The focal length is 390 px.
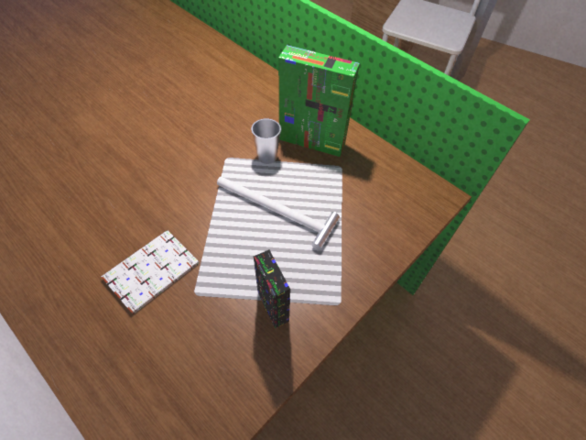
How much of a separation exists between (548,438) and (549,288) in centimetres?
64.4

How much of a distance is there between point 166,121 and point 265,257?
68.9 cm

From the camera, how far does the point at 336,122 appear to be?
108.1 centimetres

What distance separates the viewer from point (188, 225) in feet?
3.385

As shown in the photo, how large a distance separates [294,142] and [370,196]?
0.291 m

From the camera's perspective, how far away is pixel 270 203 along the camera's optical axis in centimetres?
104.5

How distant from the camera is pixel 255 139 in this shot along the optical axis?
1.080m

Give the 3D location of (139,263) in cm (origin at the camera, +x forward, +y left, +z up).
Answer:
(95.4, 36.3, -10.2)

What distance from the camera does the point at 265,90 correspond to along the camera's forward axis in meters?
1.348

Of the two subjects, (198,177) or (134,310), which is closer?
(134,310)

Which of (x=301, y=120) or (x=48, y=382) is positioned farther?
(x=301, y=120)

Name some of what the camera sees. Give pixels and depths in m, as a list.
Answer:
- box (315,99): 1.045 m
- hammer (286,212): 1.032 m
- book (149,271): 0.942 m

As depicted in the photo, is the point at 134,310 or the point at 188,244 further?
the point at 188,244

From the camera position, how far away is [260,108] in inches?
50.95

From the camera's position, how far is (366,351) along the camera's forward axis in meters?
1.582

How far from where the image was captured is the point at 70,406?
2.585 feet

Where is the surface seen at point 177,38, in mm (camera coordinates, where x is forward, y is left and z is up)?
(1503, 434, 680)

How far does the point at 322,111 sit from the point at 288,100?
98 mm
